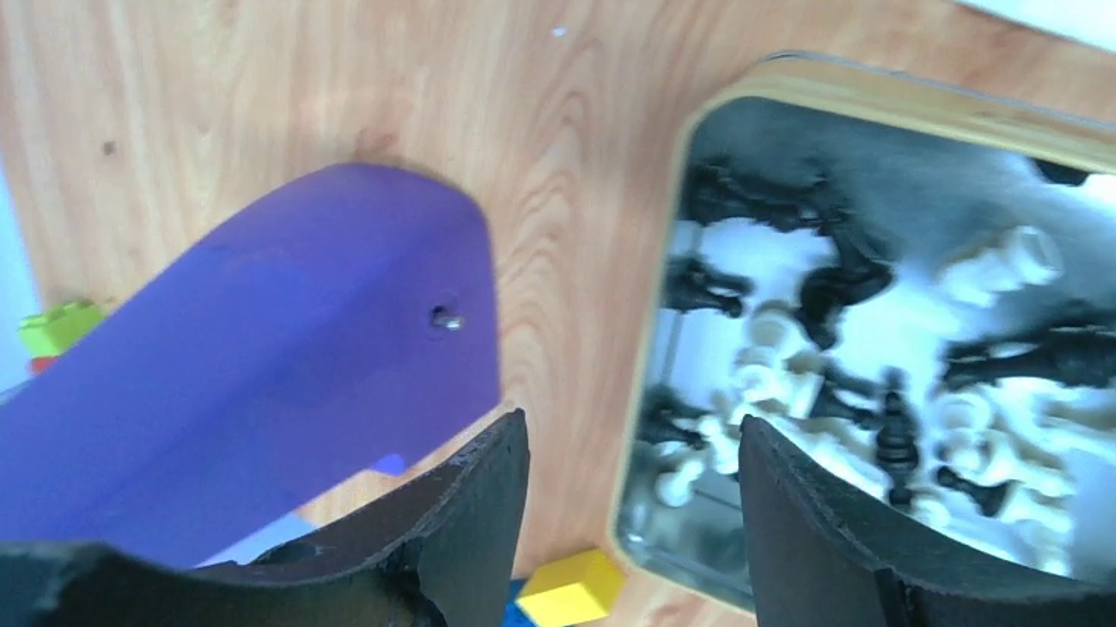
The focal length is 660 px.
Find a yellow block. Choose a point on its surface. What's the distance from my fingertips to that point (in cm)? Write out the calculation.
Where the fingertips would meet: pixel (633, 427), depth ≈ 14.9 cm
Yellow block: pixel (571, 591), depth ≈ 33.0 cm
Forward = object depth − fingertip depth = 33.0 − 14.9 = 18.1 cm
Right of the fingertips ≈ -3.3 cm
Down from the fingertips ≈ 10.4 cm
Distance = √(forward² + right² + down²) = √(18.1² + (-3.3)² + 10.4²) = 21.1 cm
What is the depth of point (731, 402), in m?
0.27
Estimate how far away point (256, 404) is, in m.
0.19
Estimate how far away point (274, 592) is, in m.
0.04
